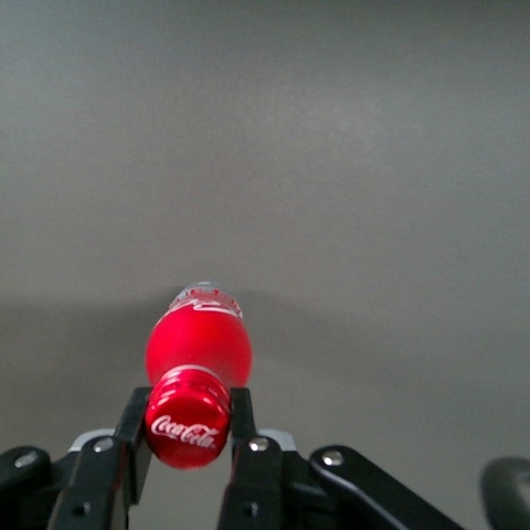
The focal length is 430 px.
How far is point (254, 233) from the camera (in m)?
0.34
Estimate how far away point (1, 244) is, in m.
0.35
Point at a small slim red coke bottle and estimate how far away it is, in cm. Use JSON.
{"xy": [199, 350], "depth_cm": 17.3}
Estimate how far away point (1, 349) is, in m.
0.36
